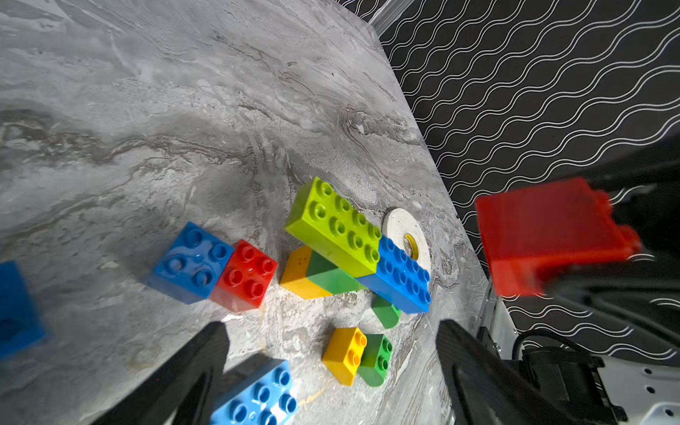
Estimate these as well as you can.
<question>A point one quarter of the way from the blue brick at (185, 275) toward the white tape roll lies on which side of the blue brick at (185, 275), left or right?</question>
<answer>right</answer>
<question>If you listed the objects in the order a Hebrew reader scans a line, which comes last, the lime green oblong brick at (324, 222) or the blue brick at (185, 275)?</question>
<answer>the blue brick</answer>
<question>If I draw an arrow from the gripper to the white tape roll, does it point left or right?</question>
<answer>right</answer>
